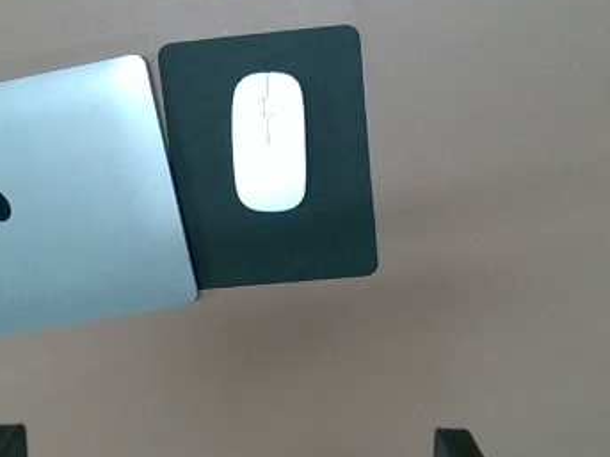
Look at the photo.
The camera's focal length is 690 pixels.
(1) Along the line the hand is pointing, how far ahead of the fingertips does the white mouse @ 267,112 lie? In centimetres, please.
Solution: Approx. 40.1 centimetres.
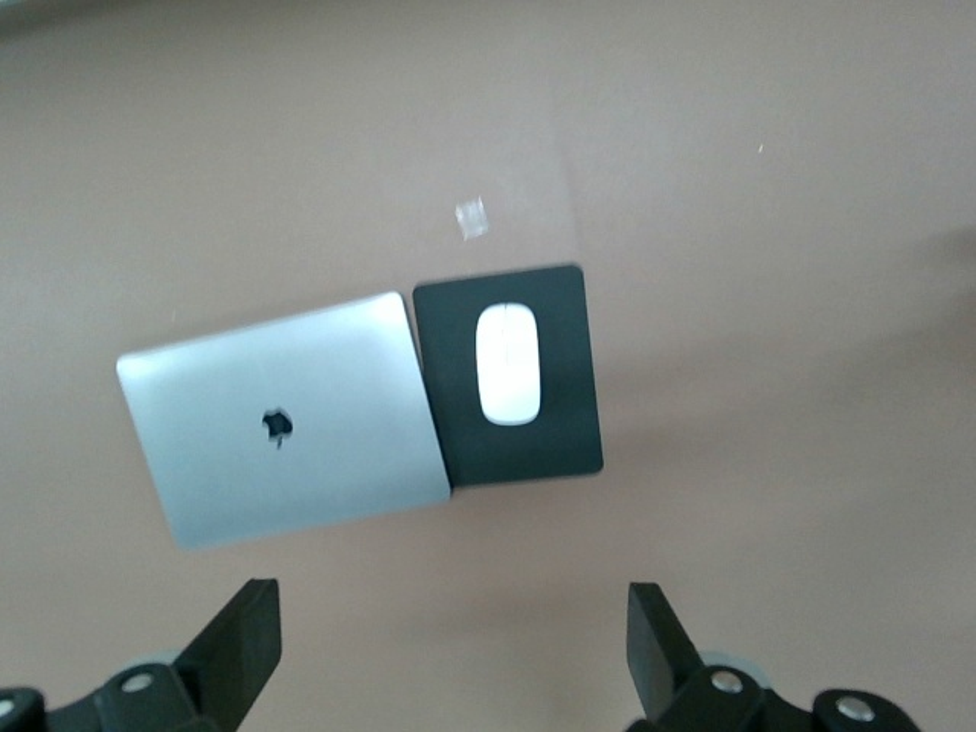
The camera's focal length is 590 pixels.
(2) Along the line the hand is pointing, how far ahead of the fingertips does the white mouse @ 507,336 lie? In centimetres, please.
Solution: Approx. 40.4 centimetres.
